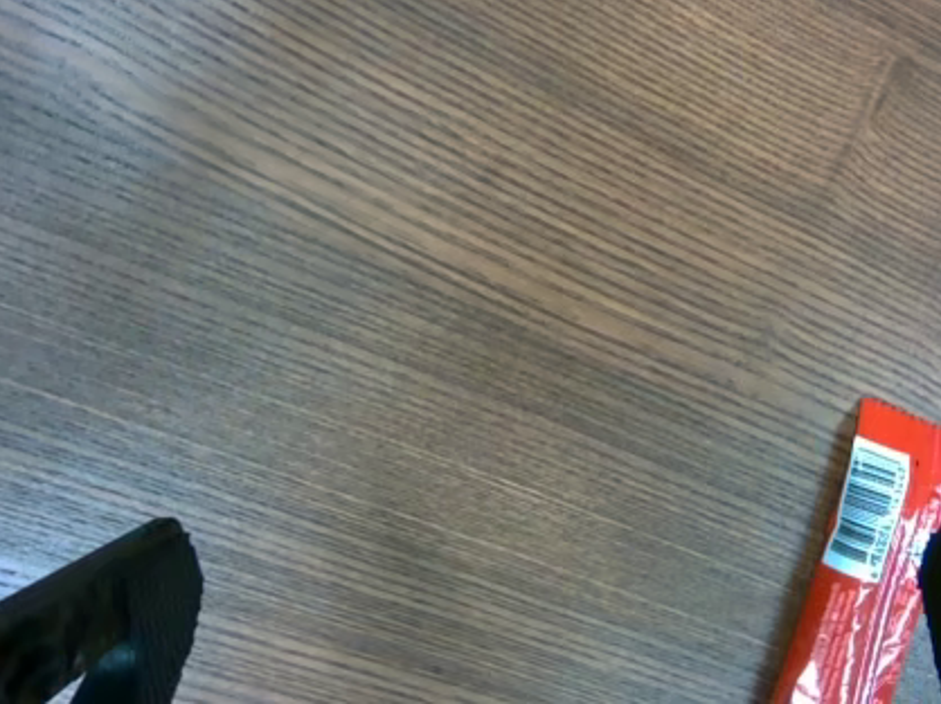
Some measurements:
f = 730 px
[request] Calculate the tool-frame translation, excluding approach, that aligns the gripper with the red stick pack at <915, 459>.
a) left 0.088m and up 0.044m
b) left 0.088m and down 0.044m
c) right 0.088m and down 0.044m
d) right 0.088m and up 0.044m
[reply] c
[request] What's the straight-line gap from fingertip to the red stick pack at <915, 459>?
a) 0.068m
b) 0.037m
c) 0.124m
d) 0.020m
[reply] c
